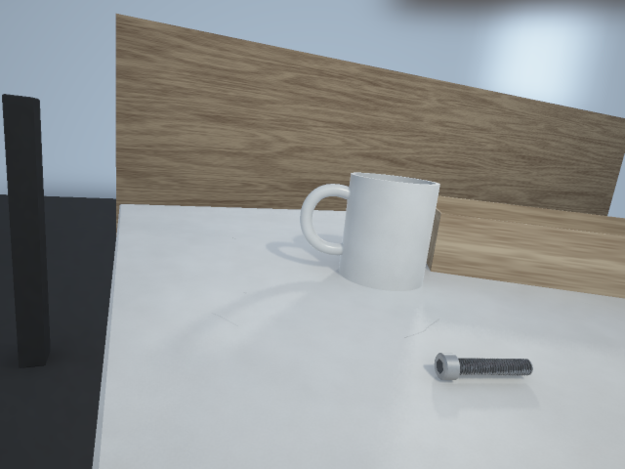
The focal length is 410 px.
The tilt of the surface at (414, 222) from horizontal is 90 degrees.
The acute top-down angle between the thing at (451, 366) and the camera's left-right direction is 9 degrees.
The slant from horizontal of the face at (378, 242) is 90 degrees.
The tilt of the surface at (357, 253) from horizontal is 90 degrees.
